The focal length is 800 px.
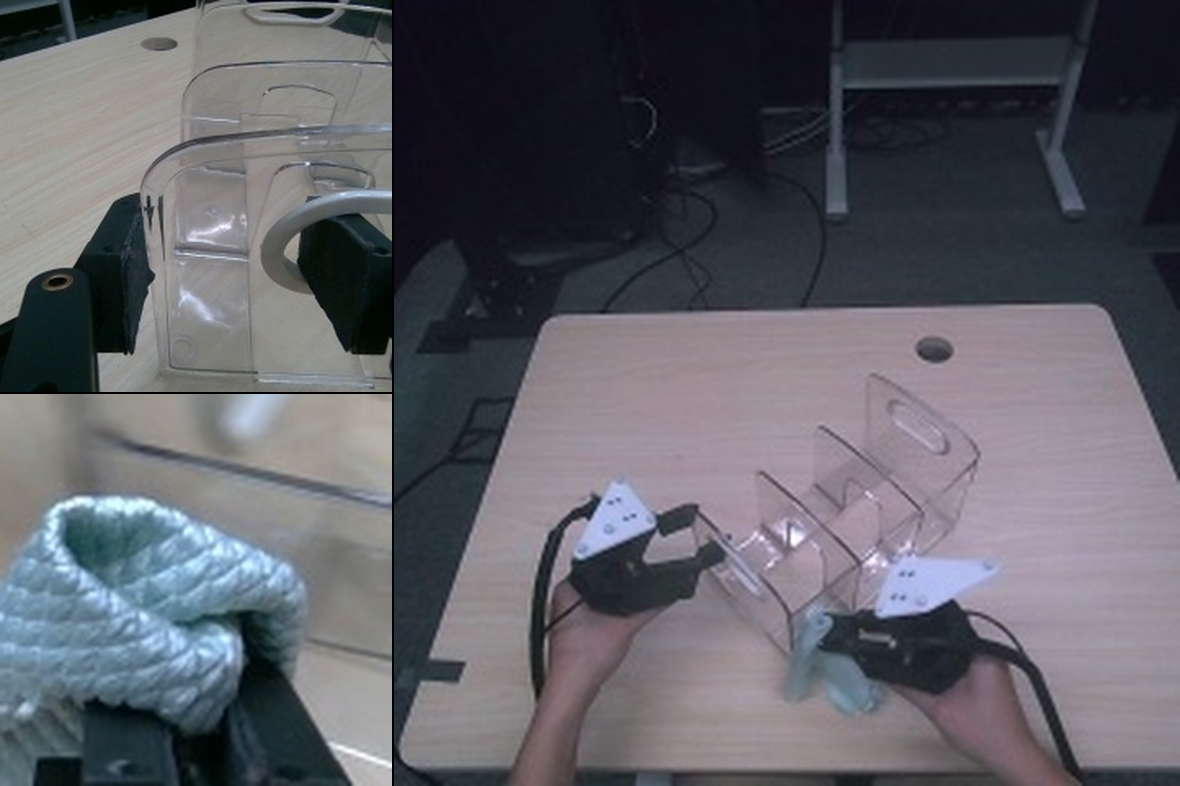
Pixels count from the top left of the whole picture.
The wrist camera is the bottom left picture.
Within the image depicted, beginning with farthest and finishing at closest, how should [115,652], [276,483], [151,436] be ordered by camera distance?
[151,436]
[276,483]
[115,652]

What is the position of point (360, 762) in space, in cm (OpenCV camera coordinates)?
(4.2, 4.5, 21.1)

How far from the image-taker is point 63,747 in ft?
0.308

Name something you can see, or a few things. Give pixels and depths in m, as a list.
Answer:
- pale green quilted cloth [129,630]: 0.087 m

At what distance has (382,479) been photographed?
0.999ft

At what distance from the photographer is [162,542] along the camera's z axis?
93 mm

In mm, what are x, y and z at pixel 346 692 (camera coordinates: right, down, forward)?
(41, 29, 229)

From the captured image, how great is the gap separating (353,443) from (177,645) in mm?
251

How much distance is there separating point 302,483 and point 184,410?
7.1 cm

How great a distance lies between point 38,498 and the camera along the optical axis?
0.303 m

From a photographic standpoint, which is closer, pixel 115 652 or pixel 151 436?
pixel 115 652

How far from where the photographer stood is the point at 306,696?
0.749 ft

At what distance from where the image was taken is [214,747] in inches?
3.61

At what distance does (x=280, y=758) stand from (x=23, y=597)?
0.114ft

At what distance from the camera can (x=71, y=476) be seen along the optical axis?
0.314 metres

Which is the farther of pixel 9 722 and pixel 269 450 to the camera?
pixel 269 450

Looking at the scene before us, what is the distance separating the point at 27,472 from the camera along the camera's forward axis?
316mm
